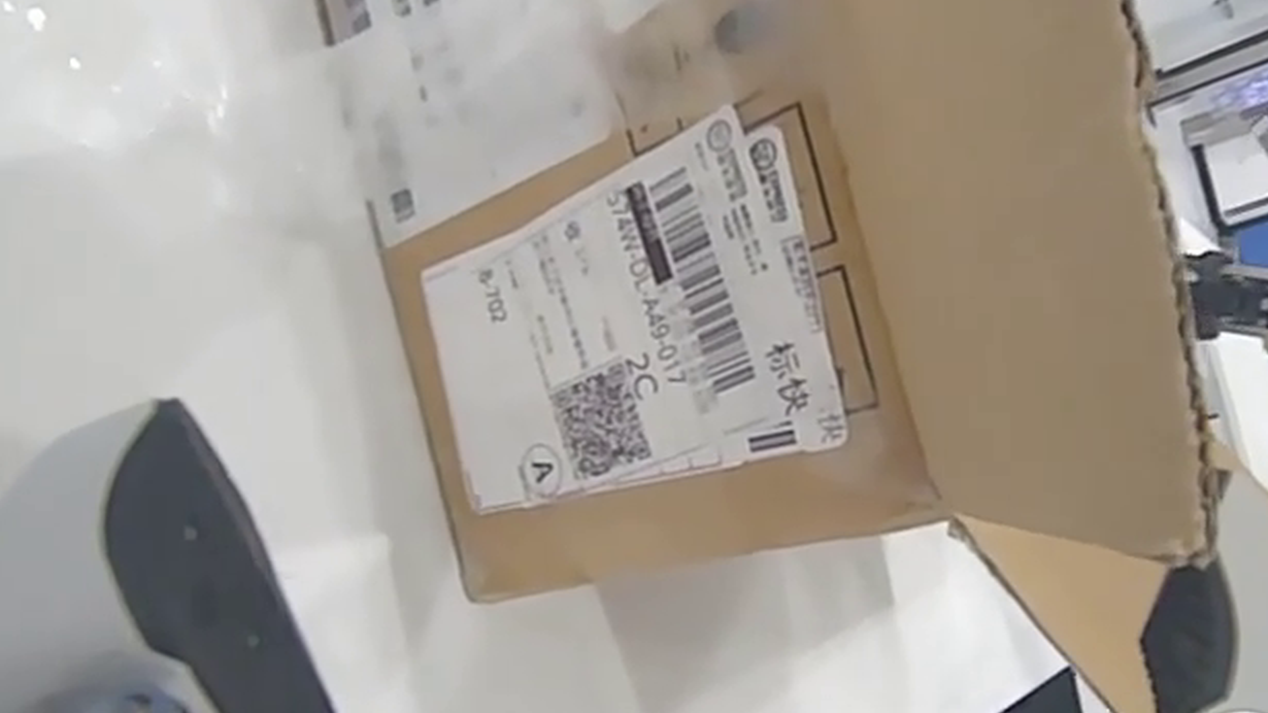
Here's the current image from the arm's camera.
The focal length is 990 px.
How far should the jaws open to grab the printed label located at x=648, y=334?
Around 3.0in, I'd say.

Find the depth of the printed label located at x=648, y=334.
About 9.8in from the camera.

